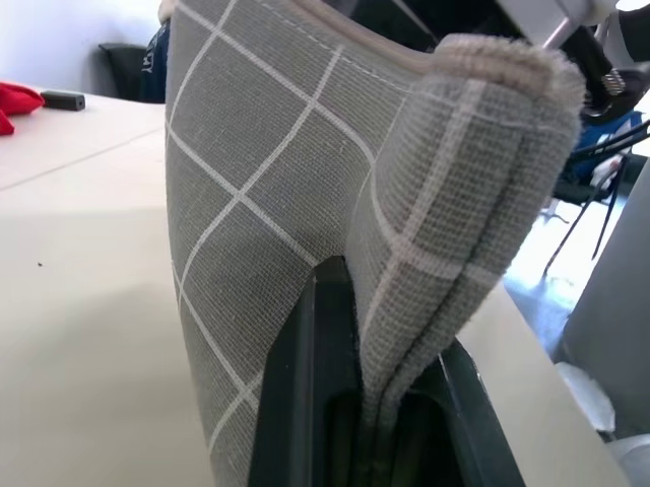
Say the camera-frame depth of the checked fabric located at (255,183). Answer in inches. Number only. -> 4
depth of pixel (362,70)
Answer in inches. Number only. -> 3
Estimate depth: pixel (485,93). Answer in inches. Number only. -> 2
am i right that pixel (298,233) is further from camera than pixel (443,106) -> yes
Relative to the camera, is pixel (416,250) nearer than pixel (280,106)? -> yes
